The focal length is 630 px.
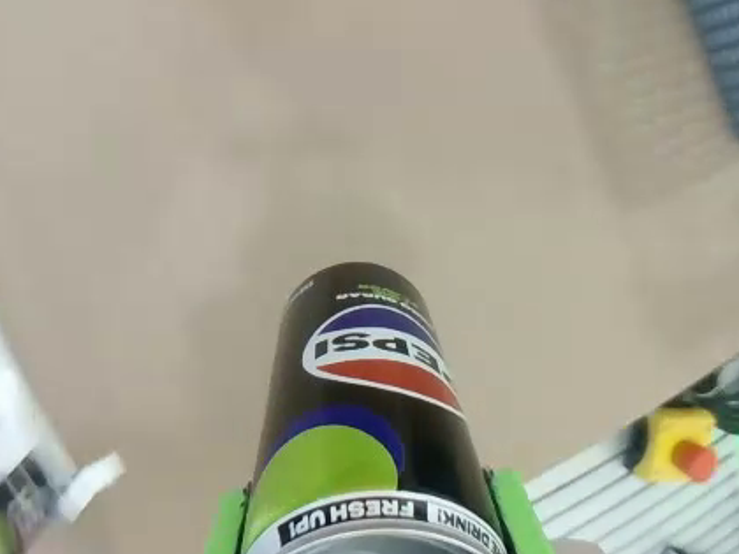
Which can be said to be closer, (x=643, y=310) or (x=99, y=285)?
(x=99, y=285)

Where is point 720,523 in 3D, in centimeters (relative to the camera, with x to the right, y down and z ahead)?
(45.5, 30.6, 68.9)

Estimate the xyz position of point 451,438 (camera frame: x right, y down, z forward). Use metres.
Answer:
(0.018, 0.034, 0.131)

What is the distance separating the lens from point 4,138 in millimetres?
392

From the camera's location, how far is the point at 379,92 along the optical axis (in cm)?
43.6

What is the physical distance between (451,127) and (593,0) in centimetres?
16.8

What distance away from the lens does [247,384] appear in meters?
0.436

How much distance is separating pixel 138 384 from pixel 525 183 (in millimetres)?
316

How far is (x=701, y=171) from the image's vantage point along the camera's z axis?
1.598ft

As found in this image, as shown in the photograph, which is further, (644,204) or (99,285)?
(644,204)

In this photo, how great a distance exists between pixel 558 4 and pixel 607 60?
0.059 metres

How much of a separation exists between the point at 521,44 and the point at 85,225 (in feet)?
1.120

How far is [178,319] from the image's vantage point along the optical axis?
42.5cm

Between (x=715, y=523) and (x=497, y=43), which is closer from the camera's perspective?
(x=497, y=43)

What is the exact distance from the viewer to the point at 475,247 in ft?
1.500

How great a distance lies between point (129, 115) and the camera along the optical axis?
407 millimetres

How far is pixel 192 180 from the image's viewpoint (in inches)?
16.49
